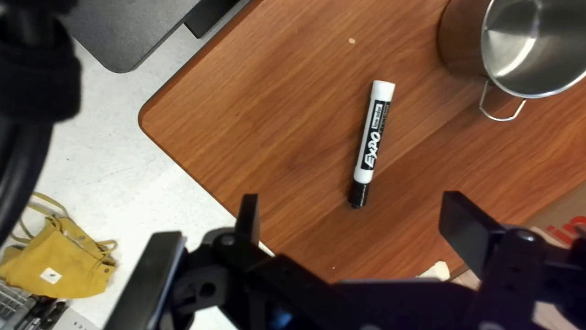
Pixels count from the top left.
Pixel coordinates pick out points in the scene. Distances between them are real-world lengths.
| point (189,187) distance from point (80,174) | 0.338 meters. |
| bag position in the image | (69,256) |
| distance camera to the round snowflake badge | Not found. |
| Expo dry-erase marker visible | Yes. |
